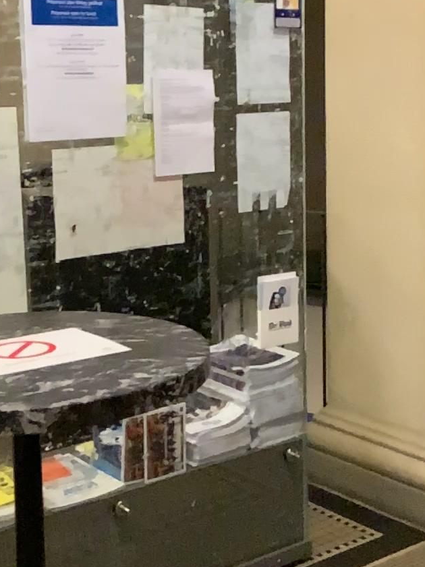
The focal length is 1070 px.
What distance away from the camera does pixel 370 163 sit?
3.83 m

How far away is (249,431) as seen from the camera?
339cm

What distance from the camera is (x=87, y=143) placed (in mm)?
2852

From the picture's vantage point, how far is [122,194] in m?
2.95

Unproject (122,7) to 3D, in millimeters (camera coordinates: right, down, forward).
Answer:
(-241, -744, 2849)

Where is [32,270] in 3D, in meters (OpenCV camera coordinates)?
(-0.48, -0.04, 2.84)

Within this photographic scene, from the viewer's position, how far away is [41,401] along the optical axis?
169 centimetres

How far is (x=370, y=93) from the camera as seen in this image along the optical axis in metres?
3.76

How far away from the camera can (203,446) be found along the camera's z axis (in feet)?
10.8

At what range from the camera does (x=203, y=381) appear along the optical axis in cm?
332

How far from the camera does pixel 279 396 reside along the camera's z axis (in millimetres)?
3472
